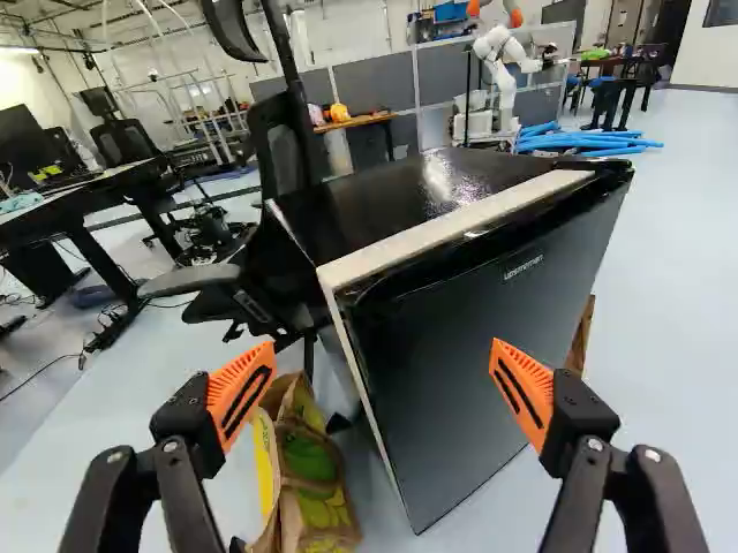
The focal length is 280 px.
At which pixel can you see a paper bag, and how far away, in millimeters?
[309, 490], 656 millimeters

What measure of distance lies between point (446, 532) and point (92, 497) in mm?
853

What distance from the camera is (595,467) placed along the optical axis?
0.315 ft

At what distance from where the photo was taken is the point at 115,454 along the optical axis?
0.327 ft

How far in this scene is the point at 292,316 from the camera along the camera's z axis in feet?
2.719

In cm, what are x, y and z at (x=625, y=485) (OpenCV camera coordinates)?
(9.3, 7.5, 10.1)

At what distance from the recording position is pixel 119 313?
1618mm

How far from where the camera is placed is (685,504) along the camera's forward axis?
0.082 meters

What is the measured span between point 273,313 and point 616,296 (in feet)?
4.763

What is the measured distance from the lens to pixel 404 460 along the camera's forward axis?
0.438m

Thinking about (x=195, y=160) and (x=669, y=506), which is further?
(x=195, y=160)

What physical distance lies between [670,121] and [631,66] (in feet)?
3.779

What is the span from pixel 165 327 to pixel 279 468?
1.416 m

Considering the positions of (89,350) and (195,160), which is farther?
(195,160)

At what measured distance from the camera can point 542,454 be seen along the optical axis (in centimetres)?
12.1

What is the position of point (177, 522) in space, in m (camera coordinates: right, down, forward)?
(-0.061, 0.070, 0.080)

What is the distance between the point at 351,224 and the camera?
37.6cm
